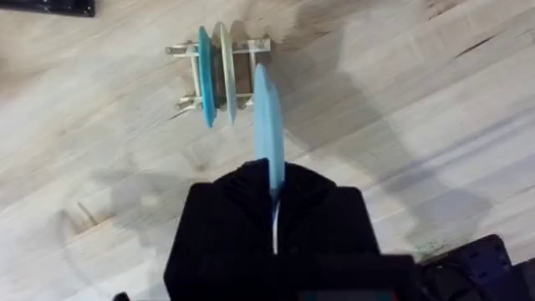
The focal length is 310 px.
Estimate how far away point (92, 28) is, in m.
0.407
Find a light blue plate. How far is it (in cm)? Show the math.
Location: (205, 43)
Edge pixels: (202, 27), (210, 126)
Size in pixels = sqrt((210 - 202)**2 + (126 - 27)**2) = 99 px
Physical size ~ 10.6 cm
Depth = focal length * physical size / size in pixels = 310 * 10.6 / 99 = 33.2 cm
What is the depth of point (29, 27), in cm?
40.9
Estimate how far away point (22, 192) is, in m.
0.475
